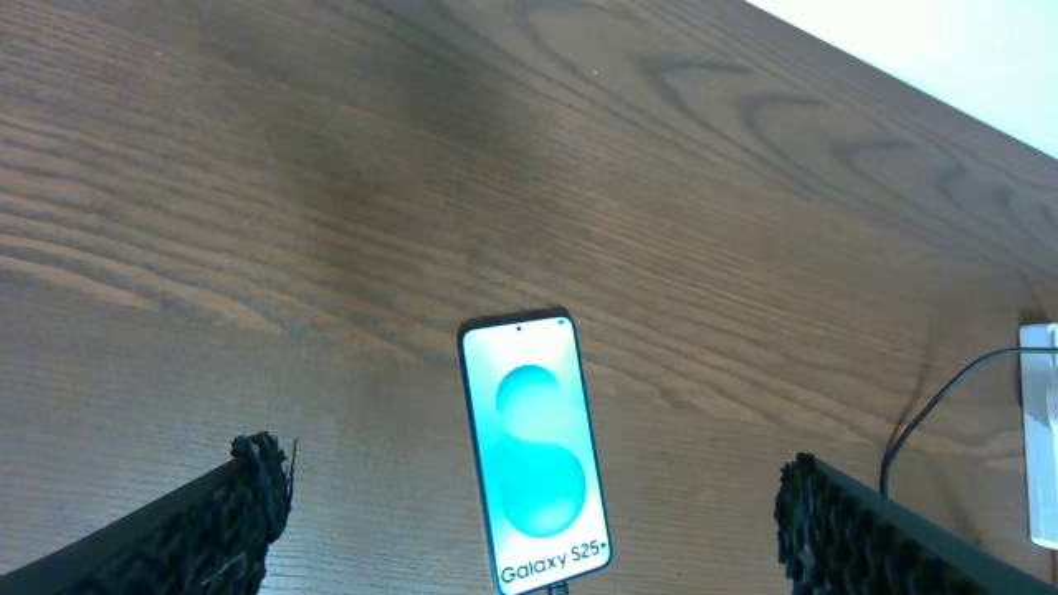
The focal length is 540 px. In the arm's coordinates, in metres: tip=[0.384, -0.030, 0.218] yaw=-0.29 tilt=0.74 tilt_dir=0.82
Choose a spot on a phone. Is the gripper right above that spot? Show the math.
Phone: pixel (519, 349)
Going straight down, the gripper lands at: (379, 430)
Offset right in the image ≈ 0.079 m
Offset up in the image ≈ 0.047 m
Image right, in the arm's axes = (cos(yaw), sin(yaw)) = (cos(-0.29), sin(-0.29)) = (0.958, -0.286)
Image up, in the arm's axes = (-sin(yaw), cos(yaw)) = (0.286, 0.958)
Move = offset right × image right + offset up × image up = 0.079 × (0.958, -0.286) + 0.047 × (0.286, 0.958) = (0.089, 0.022) m
Target = tip + move = (0.384, -0.030) + (0.089, 0.022) = (0.473, -0.008) m
Distance to move = √(0.089² + 0.022²) = 0.092 m
Lined up (within 0.02 m)? 0.092 ≥ 0.02, so no
